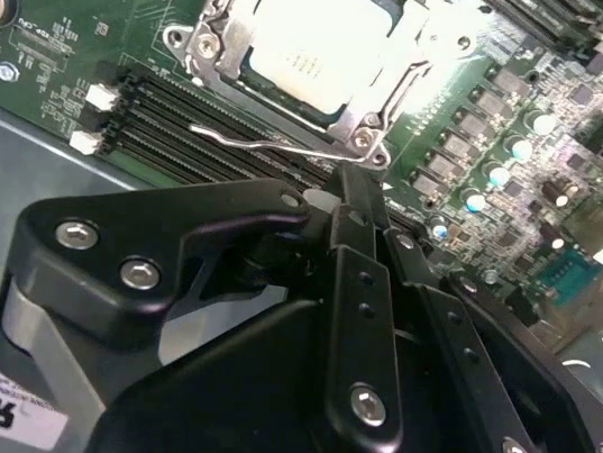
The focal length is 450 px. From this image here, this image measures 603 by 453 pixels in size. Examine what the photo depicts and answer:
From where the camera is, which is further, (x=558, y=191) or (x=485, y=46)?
(x=558, y=191)

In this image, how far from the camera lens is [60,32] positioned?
0.172 meters

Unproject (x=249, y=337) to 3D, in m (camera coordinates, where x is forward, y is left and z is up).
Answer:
(0.075, 0.009, -0.018)

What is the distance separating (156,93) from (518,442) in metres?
0.169

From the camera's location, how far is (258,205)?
10.4 cm

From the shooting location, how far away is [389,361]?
0.073m

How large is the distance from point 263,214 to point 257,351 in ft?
0.122

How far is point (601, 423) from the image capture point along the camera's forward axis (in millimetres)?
84

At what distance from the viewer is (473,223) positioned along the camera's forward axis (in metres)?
0.205

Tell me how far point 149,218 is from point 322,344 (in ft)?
0.129

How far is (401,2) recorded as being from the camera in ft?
0.510

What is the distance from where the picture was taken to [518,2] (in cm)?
15.6

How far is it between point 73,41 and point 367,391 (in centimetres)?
17.5

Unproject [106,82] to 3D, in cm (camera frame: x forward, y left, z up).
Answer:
(16.3, 7.1, 5.2)

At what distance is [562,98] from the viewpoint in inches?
6.86

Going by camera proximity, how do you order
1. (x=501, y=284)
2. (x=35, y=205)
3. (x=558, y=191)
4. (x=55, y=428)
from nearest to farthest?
(x=35, y=205), (x=55, y=428), (x=558, y=191), (x=501, y=284)
